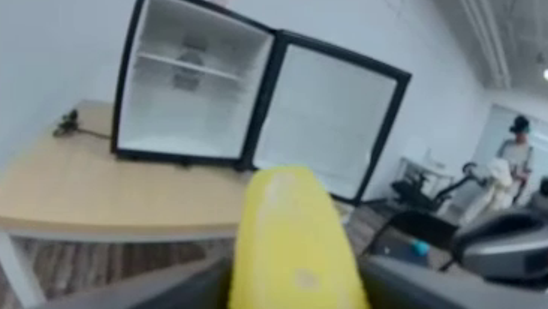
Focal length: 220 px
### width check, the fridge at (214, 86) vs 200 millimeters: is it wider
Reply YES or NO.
YES

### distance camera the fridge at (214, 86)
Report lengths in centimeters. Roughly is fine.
I'd say 82 centimeters.

